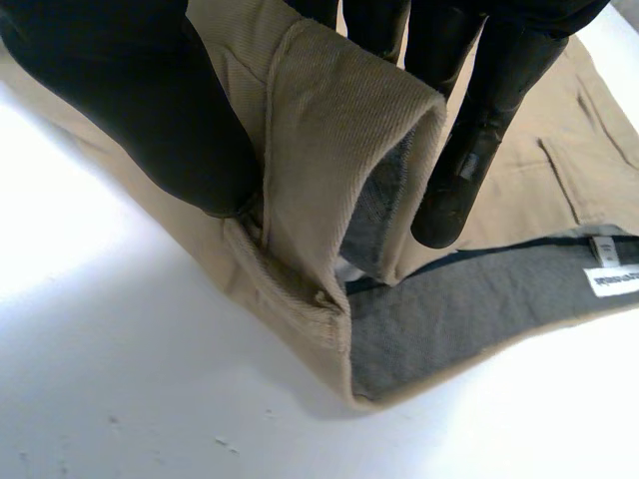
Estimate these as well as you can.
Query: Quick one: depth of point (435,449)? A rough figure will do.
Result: 0.15 metres
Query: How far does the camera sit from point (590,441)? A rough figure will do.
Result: 0.17 metres
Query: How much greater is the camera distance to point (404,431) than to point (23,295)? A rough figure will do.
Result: 0.02 metres
